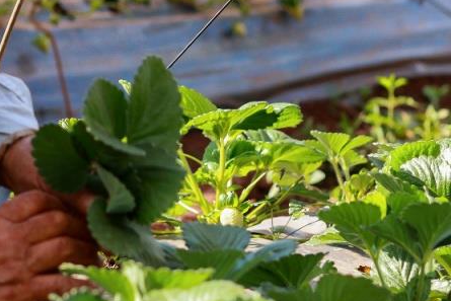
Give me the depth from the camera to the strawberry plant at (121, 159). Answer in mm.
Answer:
1514 millimetres
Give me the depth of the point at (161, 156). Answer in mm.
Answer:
1510 millimetres
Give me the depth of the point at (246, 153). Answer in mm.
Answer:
1999 millimetres
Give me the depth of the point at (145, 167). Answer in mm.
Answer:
1526 millimetres
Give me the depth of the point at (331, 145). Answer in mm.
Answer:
2018 millimetres
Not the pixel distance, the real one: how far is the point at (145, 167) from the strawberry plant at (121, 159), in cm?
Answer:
2.5 centimetres
